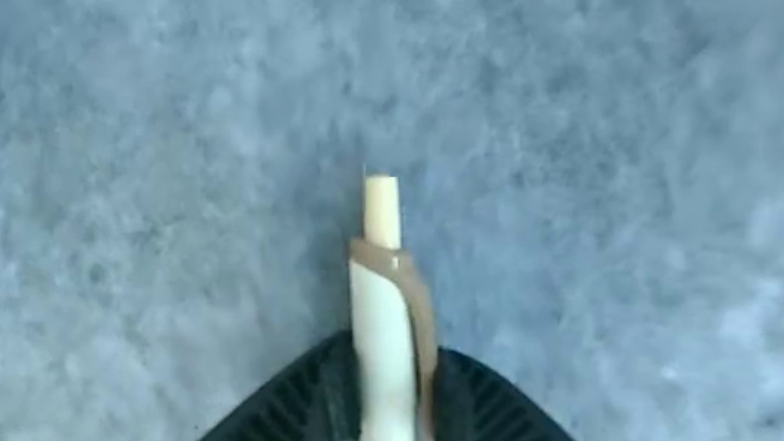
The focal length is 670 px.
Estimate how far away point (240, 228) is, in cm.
10.7
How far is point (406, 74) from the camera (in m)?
0.103
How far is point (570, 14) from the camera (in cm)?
10.2
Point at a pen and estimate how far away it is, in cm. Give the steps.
Pixel: (384, 312)
Edges: (360, 387), (432, 383)
Size in pixels = √((432 - 360)² + (387 - 383)²) = 72 px
Physical size ≈ 1.2 cm
Distance from the camera = focal length × physical size / size in pixels = 670 × 1.2 / 72 = 11.2 cm
